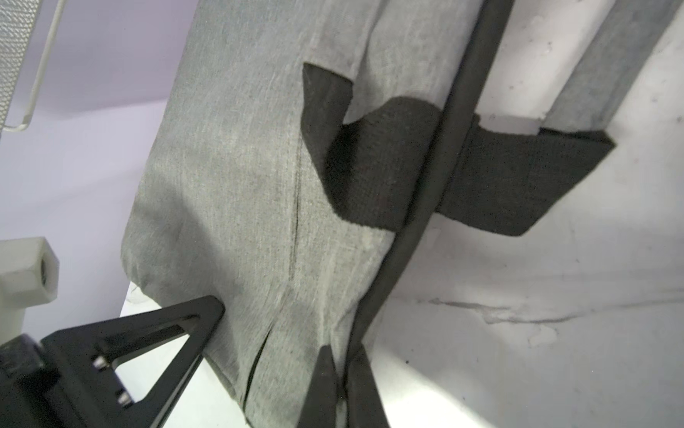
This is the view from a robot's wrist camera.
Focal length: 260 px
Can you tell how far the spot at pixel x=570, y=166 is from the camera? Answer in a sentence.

The estimated depth of the spot at pixel x=570, y=166 from the camera is 10.0 centimetres.

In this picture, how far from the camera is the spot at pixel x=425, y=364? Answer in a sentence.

Seen from the camera, the spot at pixel x=425, y=364 lies at a depth of 12.4 centimetres.

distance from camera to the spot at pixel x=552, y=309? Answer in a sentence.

The spot at pixel x=552, y=309 sits 10.2 centimetres from the camera.

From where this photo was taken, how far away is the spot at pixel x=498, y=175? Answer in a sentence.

From the viewpoint of this photo, the spot at pixel x=498, y=175 is 10.6 centimetres away.

